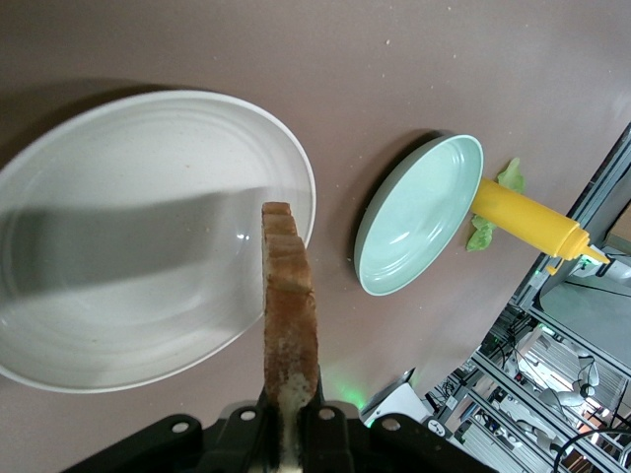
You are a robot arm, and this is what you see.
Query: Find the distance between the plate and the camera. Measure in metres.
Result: 0.219 meters
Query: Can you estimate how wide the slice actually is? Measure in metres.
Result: 0.017 meters
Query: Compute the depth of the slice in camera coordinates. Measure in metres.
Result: 0.127 meters
